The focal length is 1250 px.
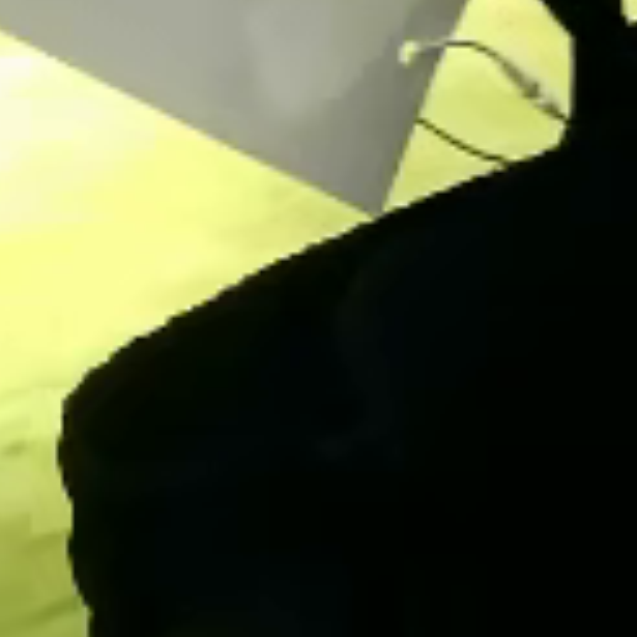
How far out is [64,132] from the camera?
15.9 cm

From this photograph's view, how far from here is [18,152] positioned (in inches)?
6.14

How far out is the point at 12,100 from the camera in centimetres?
15.4

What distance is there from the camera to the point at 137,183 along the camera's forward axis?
0.167 m
